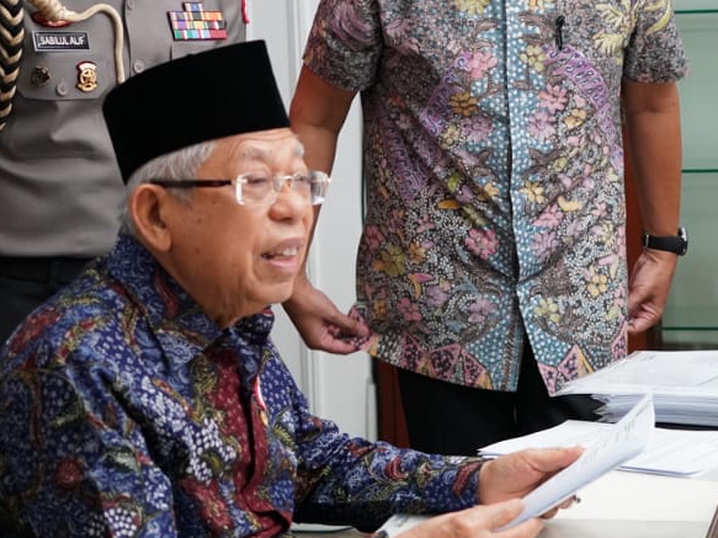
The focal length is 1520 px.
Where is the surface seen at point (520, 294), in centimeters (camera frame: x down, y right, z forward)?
(4, 24, 223)

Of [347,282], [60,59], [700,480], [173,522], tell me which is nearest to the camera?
[173,522]

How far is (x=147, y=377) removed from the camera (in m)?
1.40

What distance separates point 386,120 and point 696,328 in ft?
5.96

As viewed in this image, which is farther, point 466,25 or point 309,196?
point 466,25

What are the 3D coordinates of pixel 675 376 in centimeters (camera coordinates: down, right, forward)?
(14, 41, 195)

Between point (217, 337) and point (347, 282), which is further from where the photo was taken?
point (347, 282)

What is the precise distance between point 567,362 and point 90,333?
3.32 ft

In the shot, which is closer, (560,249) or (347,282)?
(560,249)

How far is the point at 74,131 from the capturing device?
212 cm

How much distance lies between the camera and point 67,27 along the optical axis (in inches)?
83.3

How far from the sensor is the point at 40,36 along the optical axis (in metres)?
2.10

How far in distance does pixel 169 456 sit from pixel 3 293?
2.69 feet

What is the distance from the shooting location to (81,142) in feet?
6.97

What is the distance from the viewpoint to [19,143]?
2121 mm

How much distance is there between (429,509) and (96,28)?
921 mm

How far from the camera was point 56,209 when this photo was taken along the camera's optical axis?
212 cm

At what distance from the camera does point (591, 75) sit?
228 centimetres

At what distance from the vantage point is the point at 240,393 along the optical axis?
151 centimetres

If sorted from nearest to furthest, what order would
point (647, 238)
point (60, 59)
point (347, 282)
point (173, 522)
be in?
1. point (173, 522)
2. point (60, 59)
3. point (647, 238)
4. point (347, 282)

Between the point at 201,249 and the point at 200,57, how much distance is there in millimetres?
180

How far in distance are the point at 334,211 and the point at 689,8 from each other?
1.03 meters

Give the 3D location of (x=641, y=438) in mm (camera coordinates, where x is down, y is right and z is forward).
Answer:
(159, 263, 1404)
